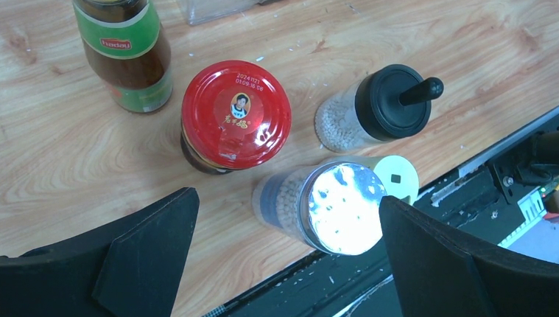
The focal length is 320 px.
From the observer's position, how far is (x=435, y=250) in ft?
0.294

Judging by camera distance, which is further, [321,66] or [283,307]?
[321,66]

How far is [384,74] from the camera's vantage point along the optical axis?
254mm

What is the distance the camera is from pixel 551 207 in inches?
17.99

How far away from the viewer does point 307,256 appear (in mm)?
339

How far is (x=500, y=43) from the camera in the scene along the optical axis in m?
0.454

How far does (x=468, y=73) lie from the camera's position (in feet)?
1.410

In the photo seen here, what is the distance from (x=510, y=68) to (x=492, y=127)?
10.1cm

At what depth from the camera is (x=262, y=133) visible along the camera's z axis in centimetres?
19.1

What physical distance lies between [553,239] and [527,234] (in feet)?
0.178

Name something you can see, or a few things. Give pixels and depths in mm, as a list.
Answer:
- red-capped jar (235, 114): 187 mm
- yellow-green-capped bottle (121, 42): 167 mm
- black domed bottle (383, 108): 250 mm
- silver-capped jar (331, 208): 186 mm
- pale yellow cap (398, 176): 253 mm

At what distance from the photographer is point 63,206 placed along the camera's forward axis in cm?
27.5

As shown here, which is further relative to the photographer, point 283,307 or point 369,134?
point 283,307

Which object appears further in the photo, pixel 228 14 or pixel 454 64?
pixel 454 64

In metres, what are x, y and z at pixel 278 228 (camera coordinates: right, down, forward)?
(-0.001, 0.058, 0.261)

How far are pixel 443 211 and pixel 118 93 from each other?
38.2cm

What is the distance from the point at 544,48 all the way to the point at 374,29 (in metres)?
0.316

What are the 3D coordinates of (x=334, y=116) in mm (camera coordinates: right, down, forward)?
(55, -41, 312)
